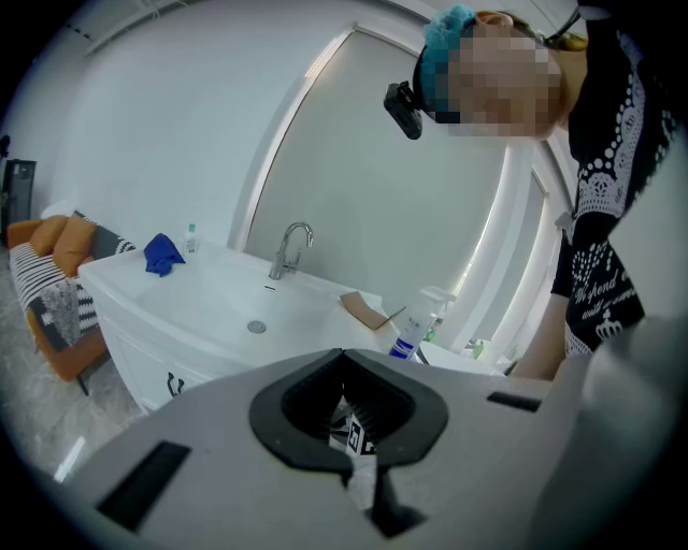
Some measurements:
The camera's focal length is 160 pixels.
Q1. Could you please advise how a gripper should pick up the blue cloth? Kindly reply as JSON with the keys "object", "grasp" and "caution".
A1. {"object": "blue cloth", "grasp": "Pinch a raised fold from above and lift slowly", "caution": "Avoid pressing the gripper hard against the surface beneath it"}

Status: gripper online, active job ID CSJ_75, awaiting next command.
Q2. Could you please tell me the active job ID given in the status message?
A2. The active job ID is CSJ_75.

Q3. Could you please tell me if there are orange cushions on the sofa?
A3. Yes, there are.

Q4. Estimate the true distance between the faucet @ (277, 264) and pixel (283, 352). Give it in millimeters.
A4. 356 millimeters

Q5. What's the depth to the faucet @ (277, 264) in millimeters?
A5. 628 millimeters

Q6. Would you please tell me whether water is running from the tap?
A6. No, no water is coming out of the tap.

Q7. How far back from the lens is pixel (281, 338) in millimeters?
A7. 430 millimeters

